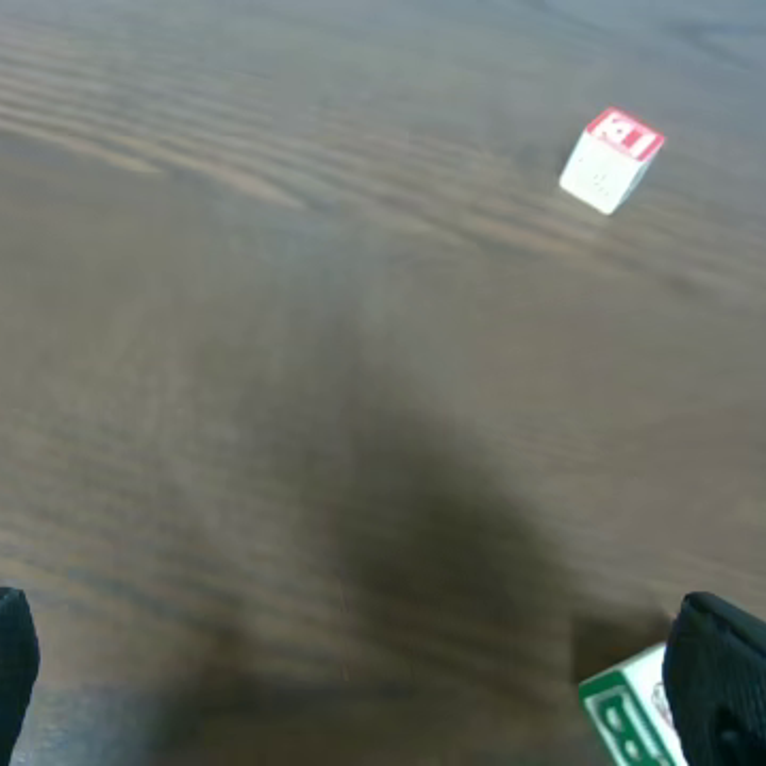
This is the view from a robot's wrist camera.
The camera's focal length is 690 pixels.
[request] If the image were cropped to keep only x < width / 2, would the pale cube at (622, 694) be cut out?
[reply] Yes
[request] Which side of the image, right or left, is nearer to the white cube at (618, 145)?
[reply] Right
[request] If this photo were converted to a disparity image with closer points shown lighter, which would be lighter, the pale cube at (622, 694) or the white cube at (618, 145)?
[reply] The pale cube
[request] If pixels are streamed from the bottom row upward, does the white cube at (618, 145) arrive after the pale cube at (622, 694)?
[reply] Yes
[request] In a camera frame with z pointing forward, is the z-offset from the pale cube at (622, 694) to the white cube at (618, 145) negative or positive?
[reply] Positive
